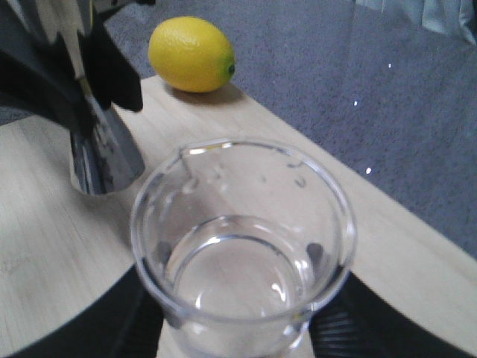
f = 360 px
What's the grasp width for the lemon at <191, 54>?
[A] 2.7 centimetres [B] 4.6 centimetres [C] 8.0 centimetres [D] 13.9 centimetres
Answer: C
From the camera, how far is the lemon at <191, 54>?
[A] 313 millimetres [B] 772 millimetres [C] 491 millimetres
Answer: A
